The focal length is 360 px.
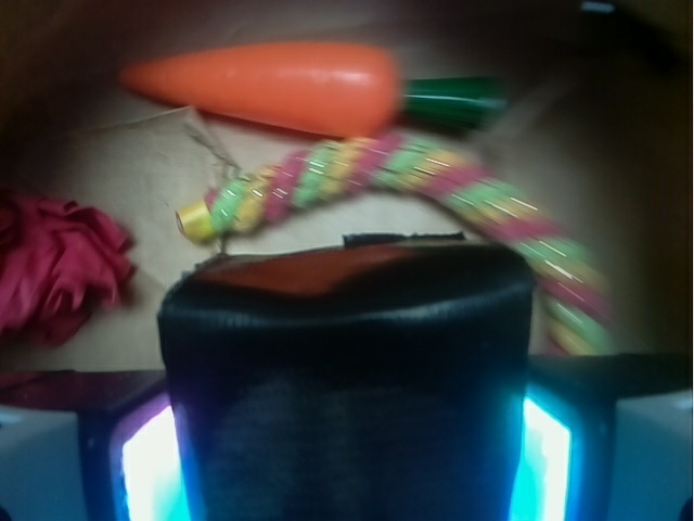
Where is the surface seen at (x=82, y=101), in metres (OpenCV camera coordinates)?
(-0.089, -0.059, 0.122)

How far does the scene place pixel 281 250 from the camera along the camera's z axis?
0.125 m

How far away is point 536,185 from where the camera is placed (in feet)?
0.408

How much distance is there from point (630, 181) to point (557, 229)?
0.139ft

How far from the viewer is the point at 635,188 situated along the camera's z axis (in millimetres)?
123

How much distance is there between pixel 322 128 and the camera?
115mm

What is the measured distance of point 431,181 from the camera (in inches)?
4.55

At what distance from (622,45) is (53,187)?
214 millimetres

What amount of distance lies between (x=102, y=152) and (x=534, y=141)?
0.506 feet

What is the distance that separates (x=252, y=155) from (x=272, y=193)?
24mm

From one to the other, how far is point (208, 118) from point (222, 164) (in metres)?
0.017

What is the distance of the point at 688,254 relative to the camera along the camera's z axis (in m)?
0.121

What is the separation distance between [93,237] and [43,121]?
56 millimetres

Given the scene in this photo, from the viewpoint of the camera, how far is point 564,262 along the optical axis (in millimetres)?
113

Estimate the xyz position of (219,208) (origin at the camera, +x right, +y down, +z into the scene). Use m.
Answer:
(-0.034, -0.018, 0.110)

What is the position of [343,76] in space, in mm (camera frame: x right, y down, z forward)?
(4, -57, 106)

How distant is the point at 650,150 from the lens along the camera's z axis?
122 mm

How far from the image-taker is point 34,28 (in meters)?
0.091
